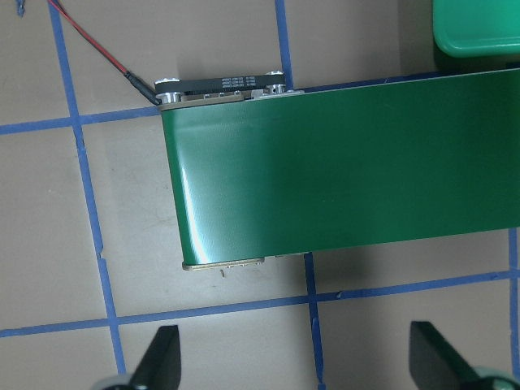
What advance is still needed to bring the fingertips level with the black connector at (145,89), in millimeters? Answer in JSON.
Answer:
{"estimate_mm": 265}
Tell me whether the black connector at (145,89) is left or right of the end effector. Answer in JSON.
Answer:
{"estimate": "left"}
